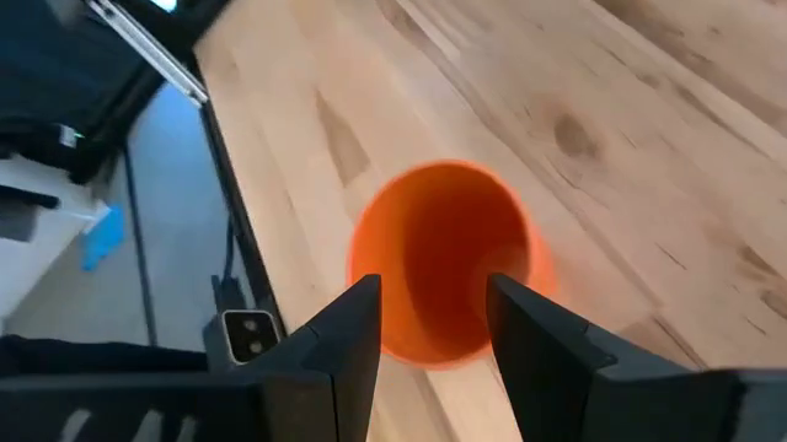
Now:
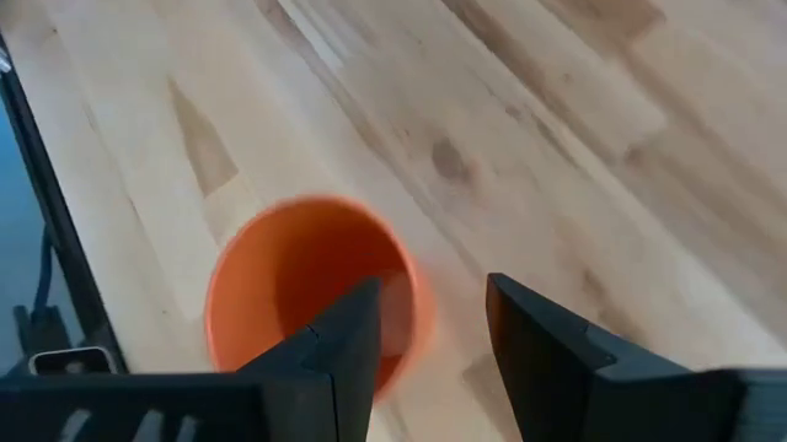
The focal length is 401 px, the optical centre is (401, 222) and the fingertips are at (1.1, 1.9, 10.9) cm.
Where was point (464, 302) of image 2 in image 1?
[591, 277]
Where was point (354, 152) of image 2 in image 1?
[474, 134]
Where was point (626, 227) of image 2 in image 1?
out of view
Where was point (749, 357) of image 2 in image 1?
out of view
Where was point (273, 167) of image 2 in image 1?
[400, 155]
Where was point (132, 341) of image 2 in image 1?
[288, 309]
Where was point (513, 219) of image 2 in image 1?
[647, 191]
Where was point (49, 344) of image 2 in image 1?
[233, 305]
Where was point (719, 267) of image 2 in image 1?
out of view
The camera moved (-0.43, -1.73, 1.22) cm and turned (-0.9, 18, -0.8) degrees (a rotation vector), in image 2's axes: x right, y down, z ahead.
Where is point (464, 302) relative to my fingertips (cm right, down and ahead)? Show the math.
Same point in image 1: (591, 277)
Lens distortion: small
Without the rotation = (591, 277) rotated by (0.9, -18, 0.8) degrees = (452, 268)
Parallax in y = 268 - 302 = -34 px
Pixels from centre = 268 - 222 = 46 px
Depth = (focal length · move down - pixels from centre · move ahead) / parallax = (401 · (-1.73) - 46 · 1.22) / (-34) = (-693.73 - 56.12) / (-34) = -749.85 / (-34) = 22.1 cm
Right of the camera = (x - centre x) · depth / focal length = (464 - 401) · 22.1 / 401 = 3.5 cm
Down from the camera = (y - centre y) · depth / focal length = (302 - 222) · 22.1 / 401 = 4.4 cm
From the fingertips = (right, down, depth) - fingertips = (3.5, 4.4, 22.1) - (1.1, 1.9, 10.9) = (2.4, 2.5, 11.2) cm
If I closed now, would that point be between the fingertips? no
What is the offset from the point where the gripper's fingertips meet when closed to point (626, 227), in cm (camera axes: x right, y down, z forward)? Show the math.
Same point in image 1: out of view, so can't triangulate
Estimated depth ≈ 21.6 cm
Right of the camera ≈ 12.3 cm
Down from the camera ≈ 0.3 cm
From the fingertips = (right, down, depth) - fingertips = (12.3, 0.3, 21.6) - (1.1, 1.9, 10.9) = (11.2, -1.6, 10.7) cm
If I closed now, would that point be between the fingertips? no
